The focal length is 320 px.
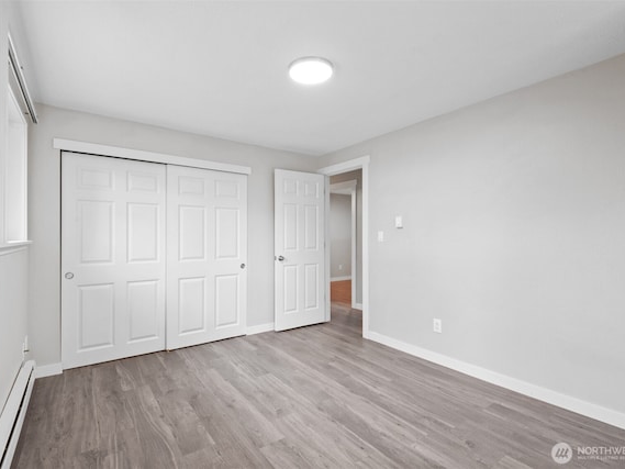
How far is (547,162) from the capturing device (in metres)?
2.43

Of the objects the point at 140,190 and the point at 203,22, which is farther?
the point at 140,190

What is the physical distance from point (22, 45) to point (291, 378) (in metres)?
3.01

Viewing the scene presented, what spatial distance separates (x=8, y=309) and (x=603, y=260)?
12.4ft

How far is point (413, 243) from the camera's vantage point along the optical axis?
3337mm

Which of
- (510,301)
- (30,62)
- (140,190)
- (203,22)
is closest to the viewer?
(203,22)

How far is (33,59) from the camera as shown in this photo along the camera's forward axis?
2048 mm

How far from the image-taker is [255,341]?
3.66 meters

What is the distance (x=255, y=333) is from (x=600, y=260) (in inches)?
131

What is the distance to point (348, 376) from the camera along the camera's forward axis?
9.11 feet

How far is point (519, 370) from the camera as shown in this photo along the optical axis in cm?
255

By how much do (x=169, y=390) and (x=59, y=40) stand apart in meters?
2.51

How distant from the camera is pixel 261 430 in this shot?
1.98 meters

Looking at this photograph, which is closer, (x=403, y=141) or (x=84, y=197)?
(x=84, y=197)

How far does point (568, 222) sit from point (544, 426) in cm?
139

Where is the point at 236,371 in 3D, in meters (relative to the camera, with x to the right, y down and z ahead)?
(-0.69, 1.24, 2.82)

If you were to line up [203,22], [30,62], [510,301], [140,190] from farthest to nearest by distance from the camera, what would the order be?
[140,190]
[510,301]
[30,62]
[203,22]

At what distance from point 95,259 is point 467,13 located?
3440mm

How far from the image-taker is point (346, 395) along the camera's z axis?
2429mm

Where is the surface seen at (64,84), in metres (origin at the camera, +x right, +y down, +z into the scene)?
(-1.91, -1.16, 2.36)

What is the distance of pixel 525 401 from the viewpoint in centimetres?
241

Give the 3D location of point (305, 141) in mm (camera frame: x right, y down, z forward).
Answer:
(-87, -1153, 3902)

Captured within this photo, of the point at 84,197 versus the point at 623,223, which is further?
the point at 84,197
